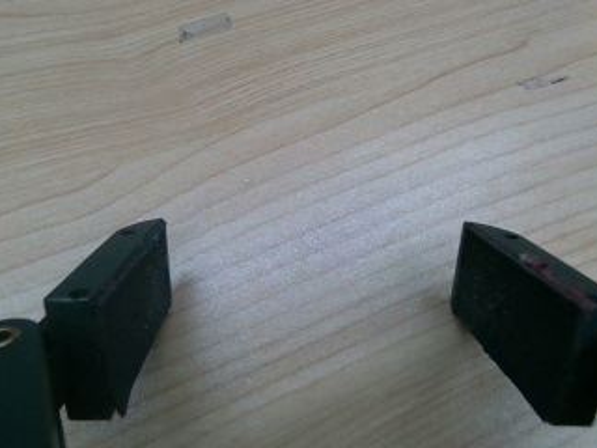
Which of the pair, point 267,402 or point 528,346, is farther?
point 267,402

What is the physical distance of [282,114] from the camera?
139 millimetres

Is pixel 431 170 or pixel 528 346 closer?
pixel 528 346

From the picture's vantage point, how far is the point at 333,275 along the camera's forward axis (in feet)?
0.37

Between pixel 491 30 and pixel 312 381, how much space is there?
15.1cm

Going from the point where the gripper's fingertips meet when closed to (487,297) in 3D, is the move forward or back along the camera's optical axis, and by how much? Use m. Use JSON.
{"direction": "back", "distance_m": 0.030}

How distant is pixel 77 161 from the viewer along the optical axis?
0.12 meters

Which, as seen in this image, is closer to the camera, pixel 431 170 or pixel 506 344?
pixel 506 344

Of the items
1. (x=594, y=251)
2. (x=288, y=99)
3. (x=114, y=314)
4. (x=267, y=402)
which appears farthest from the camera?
(x=288, y=99)

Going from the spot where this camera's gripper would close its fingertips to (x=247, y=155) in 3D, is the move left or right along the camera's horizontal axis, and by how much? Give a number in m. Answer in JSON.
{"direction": "left", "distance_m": 0.019}

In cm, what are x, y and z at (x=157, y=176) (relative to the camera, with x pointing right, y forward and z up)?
(-4.4, 12.4, 1.5)

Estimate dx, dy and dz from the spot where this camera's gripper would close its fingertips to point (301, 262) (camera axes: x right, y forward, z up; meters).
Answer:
(-0.002, 0.000, -0.003)

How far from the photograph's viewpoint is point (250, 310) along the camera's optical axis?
0.350ft

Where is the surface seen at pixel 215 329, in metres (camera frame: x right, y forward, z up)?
(-0.022, 0.104, -0.027)

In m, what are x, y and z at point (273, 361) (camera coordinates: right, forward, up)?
(-0.006, 0.101, -0.034)

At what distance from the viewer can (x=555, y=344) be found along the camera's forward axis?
0.07 m

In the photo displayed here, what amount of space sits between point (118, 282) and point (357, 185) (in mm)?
81

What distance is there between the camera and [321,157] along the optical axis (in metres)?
0.13

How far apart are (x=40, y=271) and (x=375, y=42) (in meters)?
0.14

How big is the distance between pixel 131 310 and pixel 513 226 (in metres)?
0.11

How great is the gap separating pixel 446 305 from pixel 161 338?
7.6cm

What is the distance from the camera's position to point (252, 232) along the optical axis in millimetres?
117

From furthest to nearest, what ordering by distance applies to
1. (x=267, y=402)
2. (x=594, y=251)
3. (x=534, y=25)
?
(x=534, y=25)
(x=594, y=251)
(x=267, y=402)

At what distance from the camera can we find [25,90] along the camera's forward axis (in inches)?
5.42

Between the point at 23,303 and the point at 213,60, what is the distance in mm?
103

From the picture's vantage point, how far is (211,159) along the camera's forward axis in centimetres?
12.8

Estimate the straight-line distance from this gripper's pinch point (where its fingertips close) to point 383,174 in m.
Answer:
0.04
